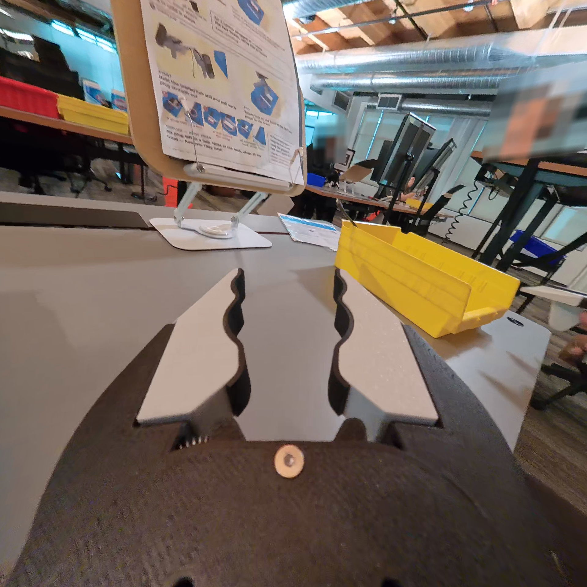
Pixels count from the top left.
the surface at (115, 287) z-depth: 11.8 inches.
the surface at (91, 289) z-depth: 11.2 inches.
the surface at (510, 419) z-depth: 10.9 inches.
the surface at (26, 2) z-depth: 169.9 inches.
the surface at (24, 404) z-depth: 6.6 inches.
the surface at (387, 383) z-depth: 2.8 inches.
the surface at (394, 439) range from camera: 2.4 inches.
